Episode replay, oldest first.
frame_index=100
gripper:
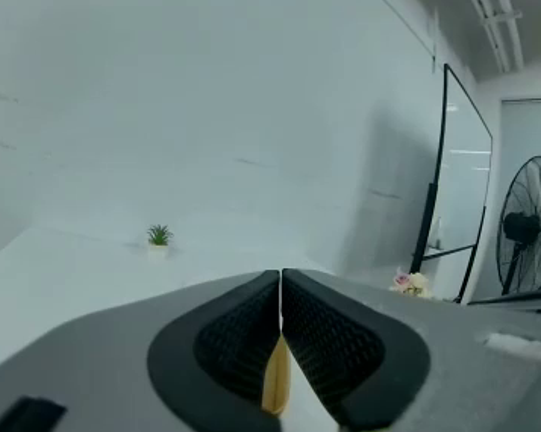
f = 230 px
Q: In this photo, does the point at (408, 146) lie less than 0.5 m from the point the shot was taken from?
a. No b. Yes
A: a
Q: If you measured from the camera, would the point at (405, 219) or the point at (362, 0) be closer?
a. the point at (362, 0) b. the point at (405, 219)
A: a
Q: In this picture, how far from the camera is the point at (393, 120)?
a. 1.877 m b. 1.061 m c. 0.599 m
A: b
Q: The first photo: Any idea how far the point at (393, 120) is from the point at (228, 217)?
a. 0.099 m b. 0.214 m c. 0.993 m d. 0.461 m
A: c
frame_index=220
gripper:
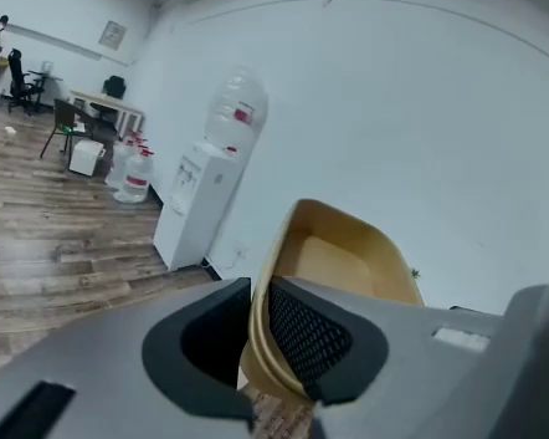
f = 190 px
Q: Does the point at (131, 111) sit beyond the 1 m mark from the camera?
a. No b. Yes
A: b
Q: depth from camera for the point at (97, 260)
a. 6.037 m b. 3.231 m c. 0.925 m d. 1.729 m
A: c
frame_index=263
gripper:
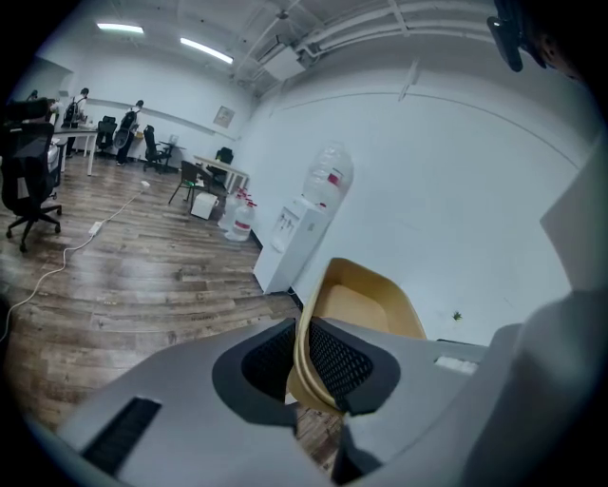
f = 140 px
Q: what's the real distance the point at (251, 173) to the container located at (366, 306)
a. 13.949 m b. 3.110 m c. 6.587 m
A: b
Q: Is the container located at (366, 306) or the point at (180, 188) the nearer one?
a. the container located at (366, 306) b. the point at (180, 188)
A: a
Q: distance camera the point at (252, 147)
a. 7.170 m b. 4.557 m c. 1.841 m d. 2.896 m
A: d
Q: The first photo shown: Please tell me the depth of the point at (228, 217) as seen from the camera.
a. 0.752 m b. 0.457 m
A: a
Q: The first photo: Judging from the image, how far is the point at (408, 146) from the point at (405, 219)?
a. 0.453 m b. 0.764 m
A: a
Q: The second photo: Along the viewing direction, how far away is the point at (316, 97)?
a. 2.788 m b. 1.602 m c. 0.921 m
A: c
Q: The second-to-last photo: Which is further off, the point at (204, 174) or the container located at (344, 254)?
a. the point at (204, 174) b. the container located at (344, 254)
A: a
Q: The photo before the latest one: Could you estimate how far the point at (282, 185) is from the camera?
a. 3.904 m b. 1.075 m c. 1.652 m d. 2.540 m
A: b
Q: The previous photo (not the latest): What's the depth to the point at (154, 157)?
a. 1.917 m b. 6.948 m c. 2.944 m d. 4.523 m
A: a
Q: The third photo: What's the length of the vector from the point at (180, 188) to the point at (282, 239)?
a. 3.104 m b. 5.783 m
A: a
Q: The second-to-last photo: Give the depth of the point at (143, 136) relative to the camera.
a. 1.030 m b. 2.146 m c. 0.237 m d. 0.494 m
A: b
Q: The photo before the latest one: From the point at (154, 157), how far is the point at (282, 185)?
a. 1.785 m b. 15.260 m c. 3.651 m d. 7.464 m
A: a
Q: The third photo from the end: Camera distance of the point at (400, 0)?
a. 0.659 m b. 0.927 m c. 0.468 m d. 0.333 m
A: b
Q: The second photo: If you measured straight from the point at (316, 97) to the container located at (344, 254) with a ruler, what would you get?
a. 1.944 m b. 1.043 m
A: b
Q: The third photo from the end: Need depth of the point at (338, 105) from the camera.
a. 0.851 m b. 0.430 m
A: a
